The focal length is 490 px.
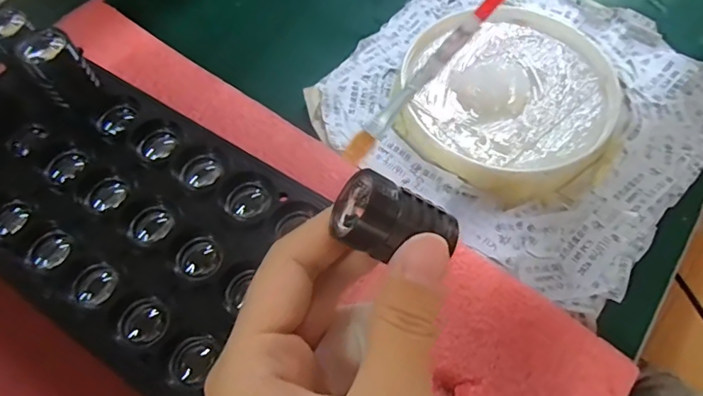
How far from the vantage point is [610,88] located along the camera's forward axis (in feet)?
0.893

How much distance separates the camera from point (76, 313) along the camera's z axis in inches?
7.31

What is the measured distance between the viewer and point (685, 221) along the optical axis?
25.1 cm

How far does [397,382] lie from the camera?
0.414ft

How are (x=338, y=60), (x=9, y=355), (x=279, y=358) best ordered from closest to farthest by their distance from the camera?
(x=279, y=358) → (x=9, y=355) → (x=338, y=60)

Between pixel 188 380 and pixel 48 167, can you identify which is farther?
pixel 48 167

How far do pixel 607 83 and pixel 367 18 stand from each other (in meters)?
0.154

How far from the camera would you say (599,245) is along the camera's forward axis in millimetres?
243

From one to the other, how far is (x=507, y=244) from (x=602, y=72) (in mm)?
120

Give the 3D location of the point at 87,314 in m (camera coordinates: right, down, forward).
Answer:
(-0.101, 0.044, 0.186)

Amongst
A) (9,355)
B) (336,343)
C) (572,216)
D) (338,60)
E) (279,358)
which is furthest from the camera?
(338,60)

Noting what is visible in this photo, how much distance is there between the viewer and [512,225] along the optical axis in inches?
9.80

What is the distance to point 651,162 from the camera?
26.5 cm

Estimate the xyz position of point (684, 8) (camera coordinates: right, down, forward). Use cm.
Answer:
(22.2, -12.6, 32.4)

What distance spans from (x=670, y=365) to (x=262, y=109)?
0.609m

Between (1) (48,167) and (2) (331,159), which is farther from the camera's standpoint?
(2) (331,159)

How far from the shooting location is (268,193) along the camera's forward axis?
0.701 feet

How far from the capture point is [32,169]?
0.726ft

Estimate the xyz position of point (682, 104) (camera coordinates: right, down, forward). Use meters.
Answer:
(0.192, -0.054, 0.282)

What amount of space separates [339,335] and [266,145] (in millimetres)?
133

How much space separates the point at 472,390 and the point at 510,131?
0.447 ft

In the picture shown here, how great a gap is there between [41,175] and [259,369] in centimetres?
15.4

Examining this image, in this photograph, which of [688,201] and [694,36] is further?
[694,36]
